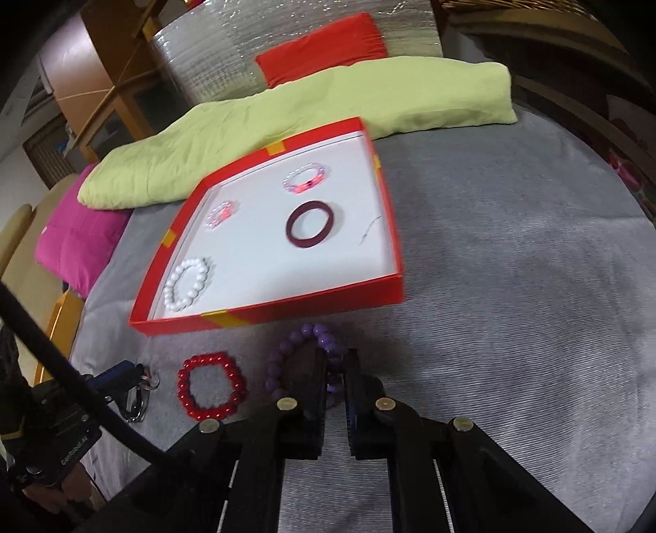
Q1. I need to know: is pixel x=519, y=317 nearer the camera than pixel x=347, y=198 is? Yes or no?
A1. Yes

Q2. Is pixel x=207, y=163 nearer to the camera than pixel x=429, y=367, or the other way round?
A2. Pixel x=429, y=367

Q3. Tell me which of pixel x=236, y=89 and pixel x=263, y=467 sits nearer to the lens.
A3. Pixel x=263, y=467

